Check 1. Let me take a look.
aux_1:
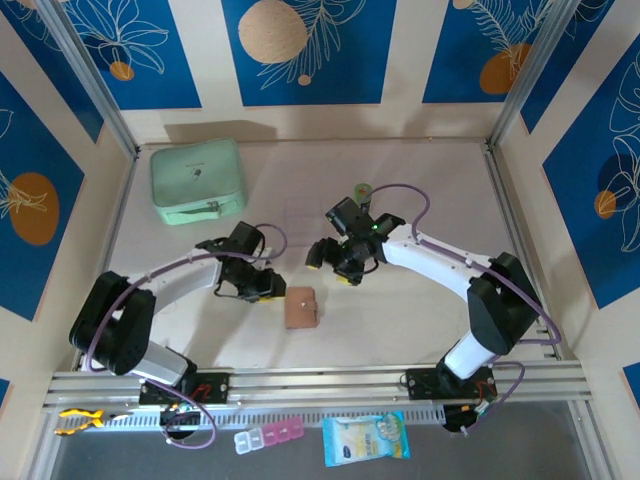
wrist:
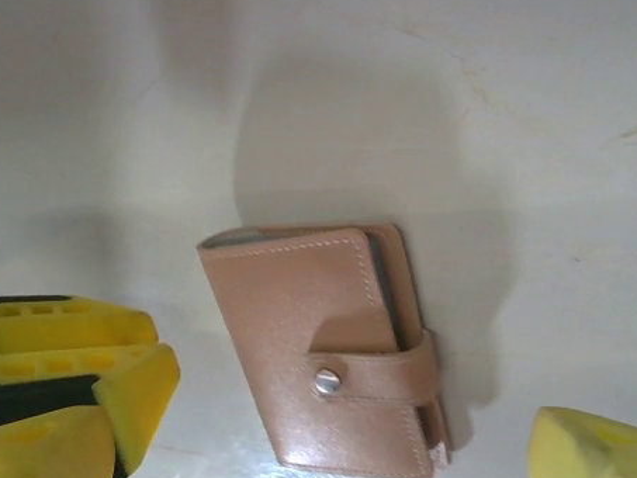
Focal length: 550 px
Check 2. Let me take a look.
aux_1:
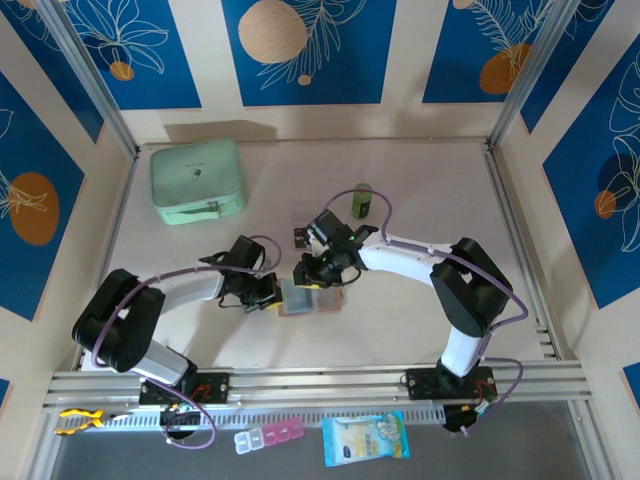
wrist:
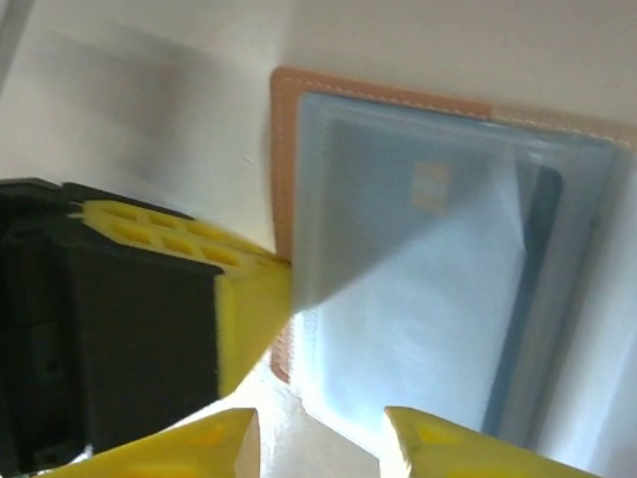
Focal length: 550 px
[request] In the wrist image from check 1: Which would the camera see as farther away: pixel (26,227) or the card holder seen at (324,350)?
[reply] Pixel (26,227) is the more distant one.
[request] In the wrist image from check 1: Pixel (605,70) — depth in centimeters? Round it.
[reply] Looks like 13 centimeters.
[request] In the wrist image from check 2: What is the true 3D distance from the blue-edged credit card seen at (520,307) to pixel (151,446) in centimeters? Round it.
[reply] Roughly 8 centimeters.
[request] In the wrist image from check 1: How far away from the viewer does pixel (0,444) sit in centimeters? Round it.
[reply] Close to 7 centimeters.
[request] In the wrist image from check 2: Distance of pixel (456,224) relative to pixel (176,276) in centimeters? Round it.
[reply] Approximately 6 centimeters.
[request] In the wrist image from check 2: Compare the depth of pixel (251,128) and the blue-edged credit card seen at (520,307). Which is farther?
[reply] I'd go with pixel (251,128).
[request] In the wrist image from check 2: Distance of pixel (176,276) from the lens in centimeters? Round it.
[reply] It's about 13 centimeters away.
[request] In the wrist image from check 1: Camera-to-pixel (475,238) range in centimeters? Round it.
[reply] It's roughly 17 centimeters from the lens.
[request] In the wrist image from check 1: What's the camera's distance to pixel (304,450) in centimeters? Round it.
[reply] Around 22 centimeters.
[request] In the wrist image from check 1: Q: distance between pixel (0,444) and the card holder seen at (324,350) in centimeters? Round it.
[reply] I get 13 centimeters.
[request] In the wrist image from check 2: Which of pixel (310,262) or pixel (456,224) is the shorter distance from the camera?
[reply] That would be pixel (456,224).
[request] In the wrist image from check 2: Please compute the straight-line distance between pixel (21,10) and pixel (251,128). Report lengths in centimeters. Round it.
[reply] Approximately 7 centimeters.
